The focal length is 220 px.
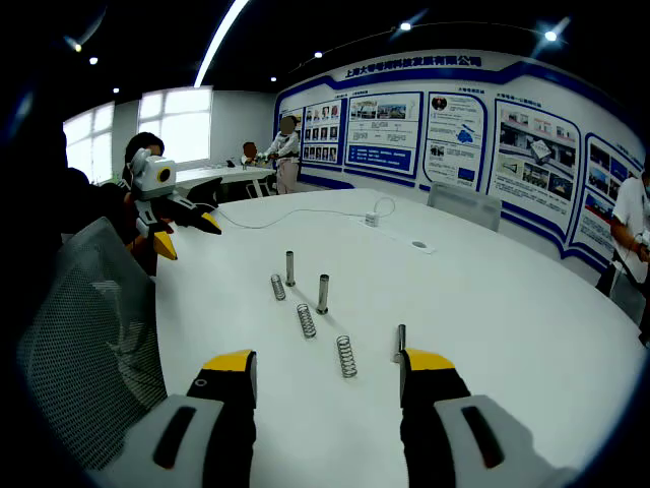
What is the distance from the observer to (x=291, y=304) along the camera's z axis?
0.302m

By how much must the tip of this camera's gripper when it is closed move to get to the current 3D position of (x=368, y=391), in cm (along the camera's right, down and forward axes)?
(3.6, 8.1, 5.7)

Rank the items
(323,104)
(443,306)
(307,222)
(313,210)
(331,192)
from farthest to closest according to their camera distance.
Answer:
(323,104), (331,192), (313,210), (307,222), (443,306)

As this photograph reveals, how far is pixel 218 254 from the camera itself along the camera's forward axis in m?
0.416

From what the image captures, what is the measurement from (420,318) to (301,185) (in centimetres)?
402.5

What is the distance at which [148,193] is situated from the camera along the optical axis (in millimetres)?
241

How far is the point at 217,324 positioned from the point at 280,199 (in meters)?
0.727

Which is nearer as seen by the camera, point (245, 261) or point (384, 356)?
point (384, 356)

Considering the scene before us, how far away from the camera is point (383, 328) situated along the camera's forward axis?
268 millimetres

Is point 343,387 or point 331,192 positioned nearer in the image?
point 343,387

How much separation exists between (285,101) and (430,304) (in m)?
4.907

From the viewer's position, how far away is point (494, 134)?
1.339 meters

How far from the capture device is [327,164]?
3.283 metres

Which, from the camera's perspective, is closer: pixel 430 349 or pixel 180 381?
pixel 180 381

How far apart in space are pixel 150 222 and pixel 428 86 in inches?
104.75

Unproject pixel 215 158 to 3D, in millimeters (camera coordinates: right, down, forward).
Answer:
(-2442, -2024, 3851)

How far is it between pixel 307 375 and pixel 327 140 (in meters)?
3.500

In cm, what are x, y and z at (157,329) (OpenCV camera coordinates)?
(-23.6, 10.8, 21.1)

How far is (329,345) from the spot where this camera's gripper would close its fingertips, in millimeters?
124

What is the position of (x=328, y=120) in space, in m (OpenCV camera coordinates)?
(-0.005, -2.110, 2.986)

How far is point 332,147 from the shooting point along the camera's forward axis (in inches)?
121.70

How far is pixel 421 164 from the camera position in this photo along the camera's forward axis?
208.6cm

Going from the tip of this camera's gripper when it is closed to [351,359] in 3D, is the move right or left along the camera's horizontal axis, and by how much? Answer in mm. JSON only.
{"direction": "right", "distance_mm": 22}

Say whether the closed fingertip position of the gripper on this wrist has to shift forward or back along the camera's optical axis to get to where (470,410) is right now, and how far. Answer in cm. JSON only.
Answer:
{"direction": "back", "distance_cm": 8.1}

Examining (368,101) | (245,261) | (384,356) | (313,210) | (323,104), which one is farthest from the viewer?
(323,104)

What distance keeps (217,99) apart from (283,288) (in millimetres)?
4996

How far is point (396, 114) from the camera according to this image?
2.091m
